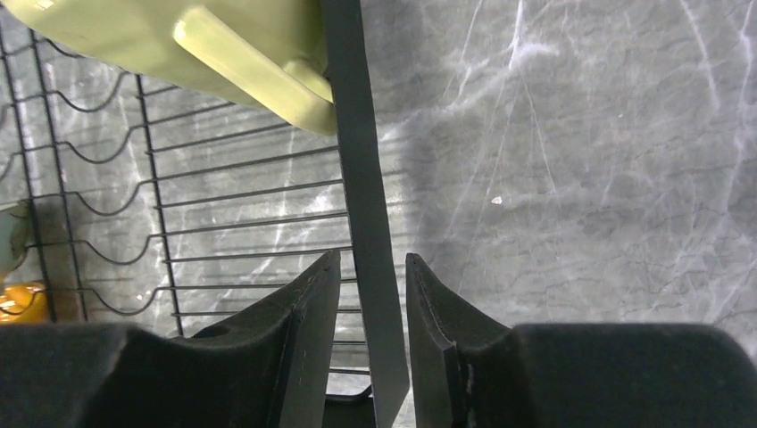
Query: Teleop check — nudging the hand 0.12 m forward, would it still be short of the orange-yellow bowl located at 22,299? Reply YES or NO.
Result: NO
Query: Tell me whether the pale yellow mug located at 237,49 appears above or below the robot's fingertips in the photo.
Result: The pale yellow mug located at 237,49 appears above the robot's fingertips in the photo.
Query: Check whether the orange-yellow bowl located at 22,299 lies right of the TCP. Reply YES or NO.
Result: NO
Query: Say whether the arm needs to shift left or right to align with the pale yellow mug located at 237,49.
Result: Pretty sure it's left.
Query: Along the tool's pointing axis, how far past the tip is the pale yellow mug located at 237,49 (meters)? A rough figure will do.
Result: Approximately 0.04 m.
